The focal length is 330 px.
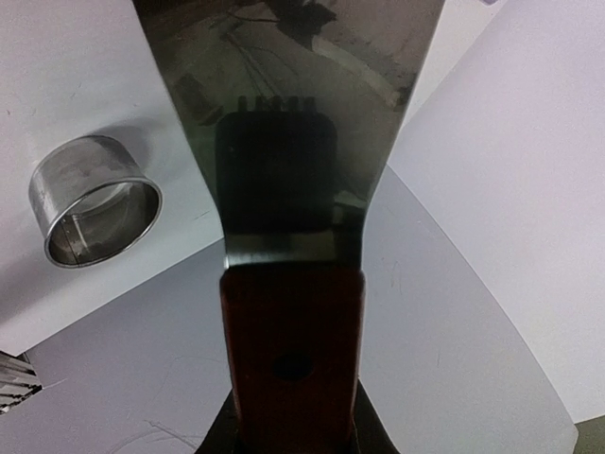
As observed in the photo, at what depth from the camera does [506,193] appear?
523 mm

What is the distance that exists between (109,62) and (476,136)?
0.589 metres

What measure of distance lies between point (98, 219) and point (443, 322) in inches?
22.40

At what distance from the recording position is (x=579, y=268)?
0.454 metres

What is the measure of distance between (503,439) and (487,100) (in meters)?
0.646

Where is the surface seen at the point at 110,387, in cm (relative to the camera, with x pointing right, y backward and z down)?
(-21.7, -30.6, 18.7)

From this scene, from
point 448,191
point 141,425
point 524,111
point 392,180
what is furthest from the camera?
point 392,180

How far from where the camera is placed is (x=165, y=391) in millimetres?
331

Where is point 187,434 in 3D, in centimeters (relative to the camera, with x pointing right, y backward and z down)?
(-12.7, -31.5, 24.3)

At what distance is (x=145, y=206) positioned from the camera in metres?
0.177

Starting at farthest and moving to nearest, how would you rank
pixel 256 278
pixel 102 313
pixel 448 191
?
pixel 448 191, pixel 102 313, pixel 256 278

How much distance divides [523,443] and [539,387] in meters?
0.154

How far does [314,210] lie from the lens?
0.057 meters

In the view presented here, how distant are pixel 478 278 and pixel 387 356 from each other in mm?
330

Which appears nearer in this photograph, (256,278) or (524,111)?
(256,278)

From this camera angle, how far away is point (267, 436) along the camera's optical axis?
0.196 ft

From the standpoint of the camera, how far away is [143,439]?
29.2 centimetres

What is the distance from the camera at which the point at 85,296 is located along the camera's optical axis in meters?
0.262

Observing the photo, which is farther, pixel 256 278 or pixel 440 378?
pixel 440 378

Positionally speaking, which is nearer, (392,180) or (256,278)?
(256,278)

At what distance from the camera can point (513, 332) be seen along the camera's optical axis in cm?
60.7

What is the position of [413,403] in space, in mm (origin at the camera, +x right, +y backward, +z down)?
(186, -440, 278)
